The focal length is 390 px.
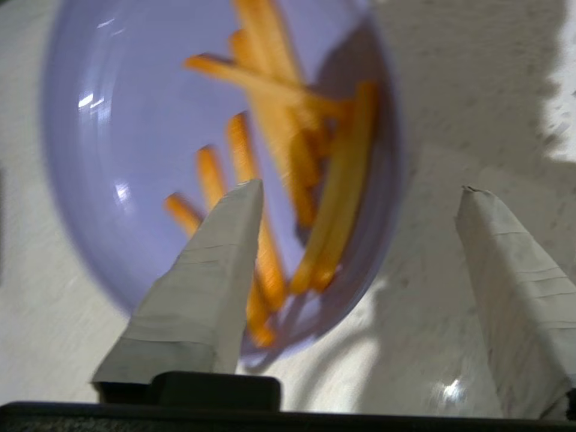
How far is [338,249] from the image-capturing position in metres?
0.166

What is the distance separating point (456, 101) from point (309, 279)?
3.81 inches

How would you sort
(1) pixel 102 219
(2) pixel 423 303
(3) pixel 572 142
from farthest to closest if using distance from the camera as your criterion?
(1) pixel 102 219
(2) pixel 423 303
(3) pixel 572 142

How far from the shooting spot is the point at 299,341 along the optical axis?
17.9 centimetres

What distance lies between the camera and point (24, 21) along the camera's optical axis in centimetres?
24.9

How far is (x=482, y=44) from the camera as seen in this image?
5.45 inches

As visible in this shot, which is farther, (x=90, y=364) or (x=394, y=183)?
(x=90, y=364)

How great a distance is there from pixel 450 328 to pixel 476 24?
0.411 feet

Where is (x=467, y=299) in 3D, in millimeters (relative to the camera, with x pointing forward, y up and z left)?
(158, -36, -77)

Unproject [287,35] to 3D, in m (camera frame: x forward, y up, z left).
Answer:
(0.175, 0.081, 0.000)

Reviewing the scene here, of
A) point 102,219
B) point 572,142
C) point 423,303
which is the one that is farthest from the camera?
point 102,219

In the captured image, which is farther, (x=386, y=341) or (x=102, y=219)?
(x=102, y=219)

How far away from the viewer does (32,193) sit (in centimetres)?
28.4

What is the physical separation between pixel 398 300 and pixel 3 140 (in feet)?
0.941

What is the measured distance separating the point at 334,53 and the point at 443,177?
72 mm

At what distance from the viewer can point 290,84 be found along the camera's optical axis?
0.176 meters

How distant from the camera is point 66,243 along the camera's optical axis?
278 mm

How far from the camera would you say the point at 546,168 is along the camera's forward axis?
0.135 metres

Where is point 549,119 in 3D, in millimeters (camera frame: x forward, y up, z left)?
(131, 35, -95)

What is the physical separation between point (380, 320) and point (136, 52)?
0.605 ft

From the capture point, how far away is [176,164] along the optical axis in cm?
21.8

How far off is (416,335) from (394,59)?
0.122 metres
